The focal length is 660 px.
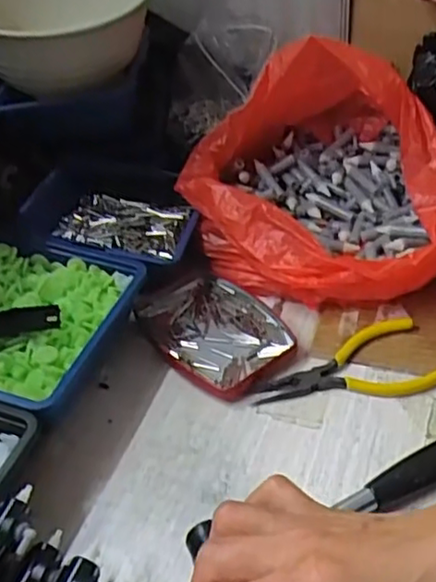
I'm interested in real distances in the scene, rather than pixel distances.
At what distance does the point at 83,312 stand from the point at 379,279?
208mm

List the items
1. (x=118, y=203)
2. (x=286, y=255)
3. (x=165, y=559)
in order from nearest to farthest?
(x=165, y=559) < (x=286, y=255) < (x=118, y=203)

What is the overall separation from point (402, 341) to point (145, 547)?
22.1 cm

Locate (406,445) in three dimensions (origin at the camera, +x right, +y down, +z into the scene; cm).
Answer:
(11.6, 9.5, 39.7)

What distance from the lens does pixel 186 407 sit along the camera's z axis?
1.454 feet

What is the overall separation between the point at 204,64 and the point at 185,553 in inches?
17.32

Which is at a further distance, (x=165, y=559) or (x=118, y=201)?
(x=118, y=201)

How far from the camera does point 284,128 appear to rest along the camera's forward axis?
613mm

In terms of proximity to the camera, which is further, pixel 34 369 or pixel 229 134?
pixel 229 134

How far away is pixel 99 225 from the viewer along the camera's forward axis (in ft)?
1.84

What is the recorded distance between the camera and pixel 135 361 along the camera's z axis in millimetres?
480

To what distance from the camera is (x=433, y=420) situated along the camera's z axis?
0.41 metres

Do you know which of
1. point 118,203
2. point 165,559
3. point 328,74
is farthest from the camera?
point 118,203

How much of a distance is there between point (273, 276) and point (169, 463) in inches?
6.14

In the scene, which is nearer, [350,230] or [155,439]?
[155,439]

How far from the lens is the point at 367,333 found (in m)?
0.46

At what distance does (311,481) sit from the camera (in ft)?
1.27

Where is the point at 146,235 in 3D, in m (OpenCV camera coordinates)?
(-0.059, -0.046, 0.546)

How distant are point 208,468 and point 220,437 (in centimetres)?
2.5

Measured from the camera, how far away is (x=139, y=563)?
36.3 centimetres

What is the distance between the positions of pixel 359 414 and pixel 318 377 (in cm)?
3.8

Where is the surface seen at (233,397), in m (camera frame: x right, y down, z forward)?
(0.010, 0.072, 0.442)

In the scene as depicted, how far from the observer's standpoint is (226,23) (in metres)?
0.64
